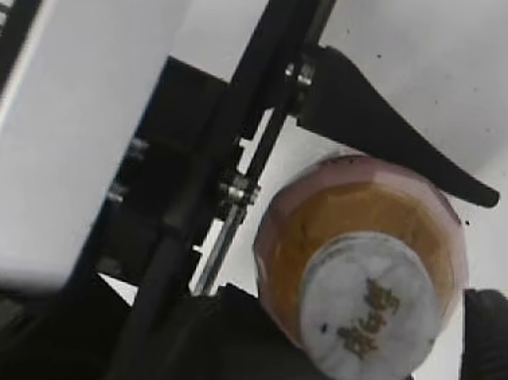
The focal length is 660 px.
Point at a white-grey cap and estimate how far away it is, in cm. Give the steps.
Pixel: (368, 304)
Opposite edges: (300, 310), (440, 310)
Apparent size = 440 − 300 = 140 px
Physical size ≈ 2.8 cm
Distance = focal length × physical size ÷ apparent size = 660 × 2.8 ÷ 140 = 13.2 cm
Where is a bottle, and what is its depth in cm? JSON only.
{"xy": [359, 246], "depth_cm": 13.4}
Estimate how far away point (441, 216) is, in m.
0.181
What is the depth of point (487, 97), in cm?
34.1
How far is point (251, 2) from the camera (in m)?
0.335
